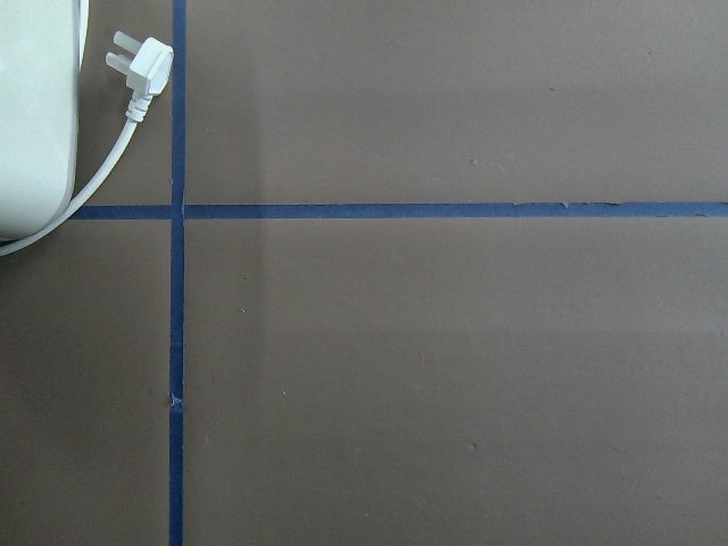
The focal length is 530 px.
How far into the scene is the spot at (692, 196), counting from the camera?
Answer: 13.9 inches.
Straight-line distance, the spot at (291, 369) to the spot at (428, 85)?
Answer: 8.6 inches.
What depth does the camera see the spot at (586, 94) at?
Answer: 14.1 inches.
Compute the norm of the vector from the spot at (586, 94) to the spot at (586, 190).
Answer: 2.6 inches.
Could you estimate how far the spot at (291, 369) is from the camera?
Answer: 14.6 inches.
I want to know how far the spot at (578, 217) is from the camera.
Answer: 14.1 inches.
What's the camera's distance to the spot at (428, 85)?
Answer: 14.5 inches.
